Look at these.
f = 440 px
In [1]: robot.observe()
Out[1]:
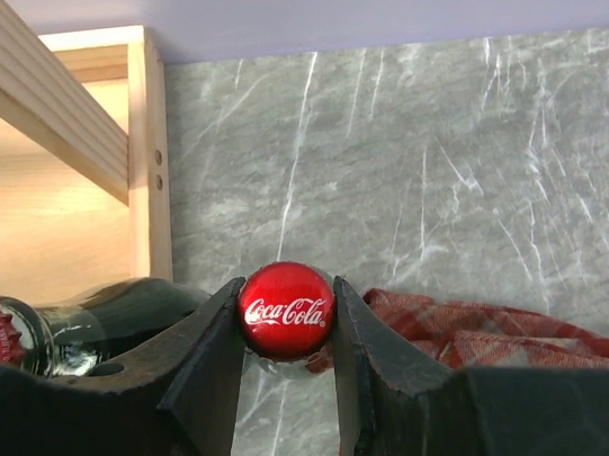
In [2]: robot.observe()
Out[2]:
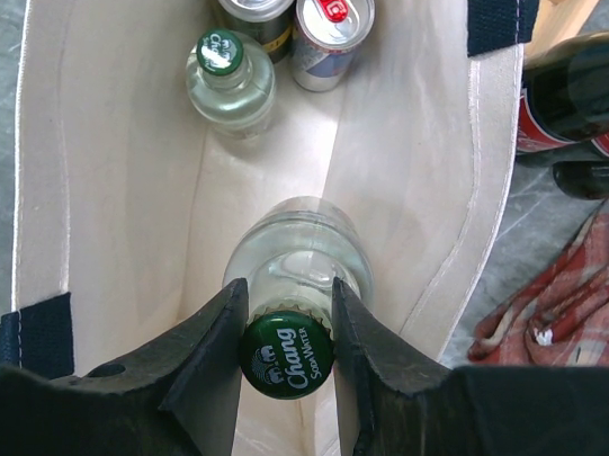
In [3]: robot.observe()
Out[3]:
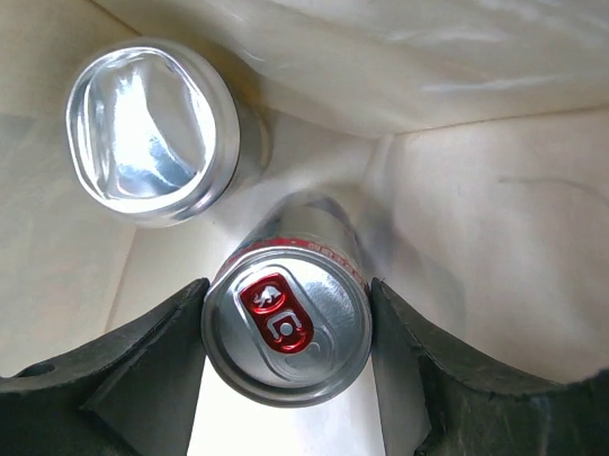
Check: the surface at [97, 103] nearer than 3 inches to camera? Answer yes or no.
No.
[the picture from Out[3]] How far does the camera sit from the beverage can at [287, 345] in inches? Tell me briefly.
I'd say 5.1 inches.
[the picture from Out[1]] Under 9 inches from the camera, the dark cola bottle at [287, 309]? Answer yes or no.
Yes.
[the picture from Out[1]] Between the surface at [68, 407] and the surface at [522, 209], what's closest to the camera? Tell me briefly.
The surface at [68, 407] is closer to the camera.
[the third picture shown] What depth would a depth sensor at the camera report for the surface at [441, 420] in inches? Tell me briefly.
Looks like 2.6 inches.
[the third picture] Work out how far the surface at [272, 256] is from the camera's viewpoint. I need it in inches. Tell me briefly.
It's roughly 5.0 inches from the lens.
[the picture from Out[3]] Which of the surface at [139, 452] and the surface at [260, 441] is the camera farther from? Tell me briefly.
the surface at [260, 441]
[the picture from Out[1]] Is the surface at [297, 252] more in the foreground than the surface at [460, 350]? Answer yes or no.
No.
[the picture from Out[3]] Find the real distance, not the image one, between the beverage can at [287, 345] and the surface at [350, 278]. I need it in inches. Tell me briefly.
~1.1 inches
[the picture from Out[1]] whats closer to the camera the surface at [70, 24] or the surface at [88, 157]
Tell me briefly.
Looks like the surface at [88, 157].
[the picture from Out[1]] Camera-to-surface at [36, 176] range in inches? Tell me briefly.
Approximately 15.0 inches.
